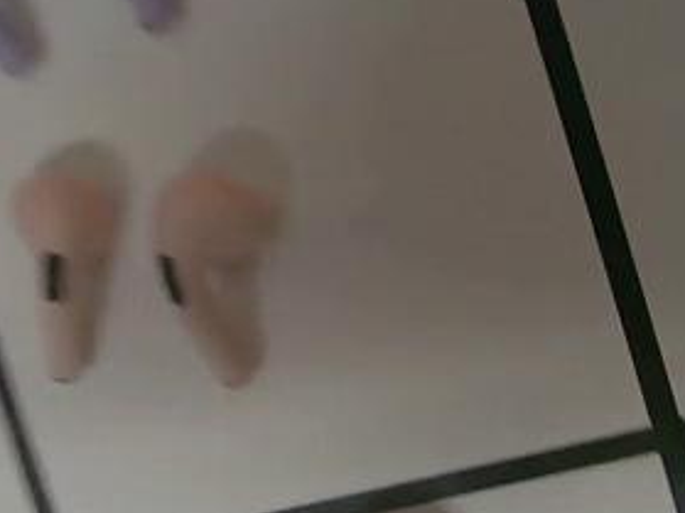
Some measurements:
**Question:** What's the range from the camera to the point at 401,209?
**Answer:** Around 14.5 centimetres

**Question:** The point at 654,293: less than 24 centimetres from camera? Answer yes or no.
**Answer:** Yes

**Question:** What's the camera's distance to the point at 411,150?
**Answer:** Around 14.4 centimetres

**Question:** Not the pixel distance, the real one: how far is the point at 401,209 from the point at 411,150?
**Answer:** Around 0.9 centimetres

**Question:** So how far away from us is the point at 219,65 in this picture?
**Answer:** Around 14.7 centimetres

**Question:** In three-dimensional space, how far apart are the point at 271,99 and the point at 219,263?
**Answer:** Around 2.6 centimetres

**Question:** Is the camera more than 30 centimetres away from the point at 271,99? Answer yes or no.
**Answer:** No

